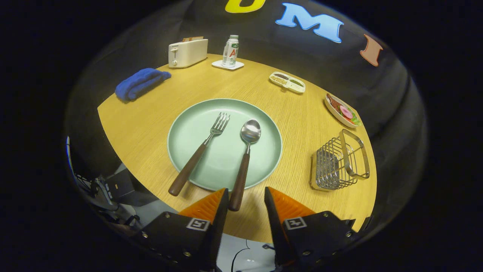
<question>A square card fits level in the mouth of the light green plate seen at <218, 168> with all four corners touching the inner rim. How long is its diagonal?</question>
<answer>7.7 inches</answer>
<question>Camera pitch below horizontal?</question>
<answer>54 deg</answer>
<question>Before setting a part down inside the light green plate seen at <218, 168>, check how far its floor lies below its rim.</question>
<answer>0.9 inches</answer>
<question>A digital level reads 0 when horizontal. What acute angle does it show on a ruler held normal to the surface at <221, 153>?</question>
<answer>89 deg</answer>
